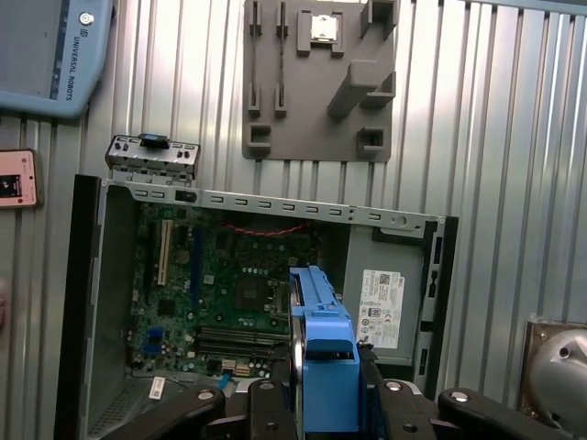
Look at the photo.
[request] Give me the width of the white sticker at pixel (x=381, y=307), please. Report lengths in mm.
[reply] roughly 42 millimetres
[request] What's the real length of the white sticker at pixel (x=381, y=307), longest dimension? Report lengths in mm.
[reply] I make the white sticker at pixel (x=381, y=307) about 77 millimetres.
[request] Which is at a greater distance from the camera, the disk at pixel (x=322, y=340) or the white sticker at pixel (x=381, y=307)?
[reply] The farther one is the white sticker.
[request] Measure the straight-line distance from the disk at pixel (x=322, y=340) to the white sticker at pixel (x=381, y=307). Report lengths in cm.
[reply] 24 centimetres
